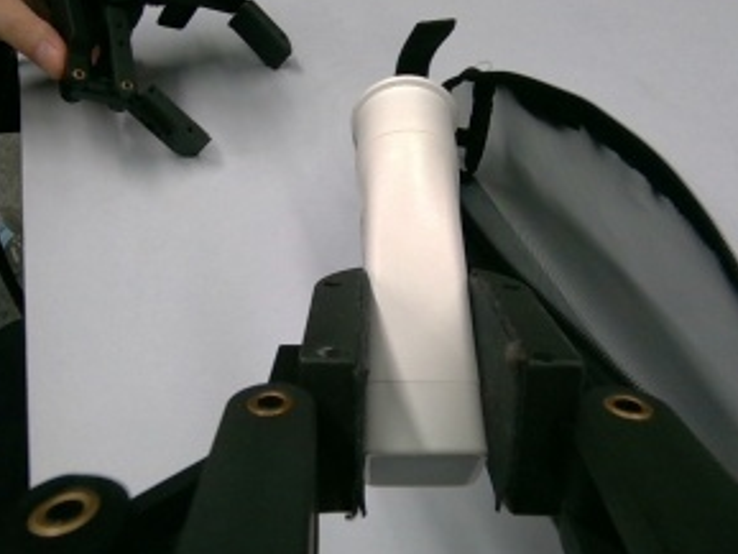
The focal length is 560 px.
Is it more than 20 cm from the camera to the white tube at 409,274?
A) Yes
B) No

B) No

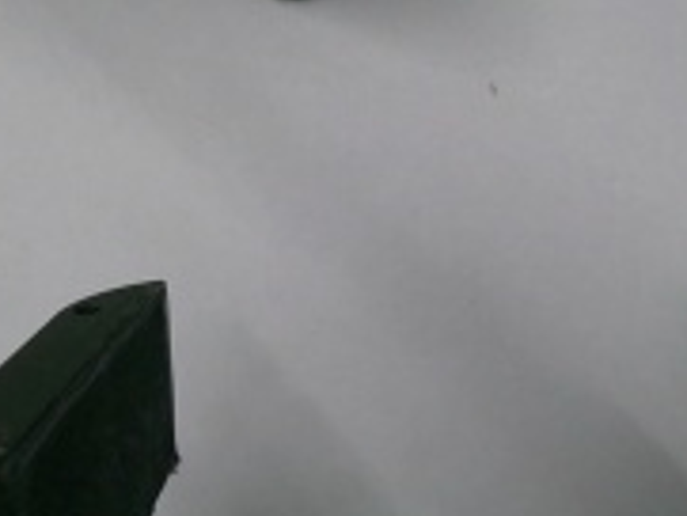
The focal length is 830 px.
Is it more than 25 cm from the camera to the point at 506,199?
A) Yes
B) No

B) No

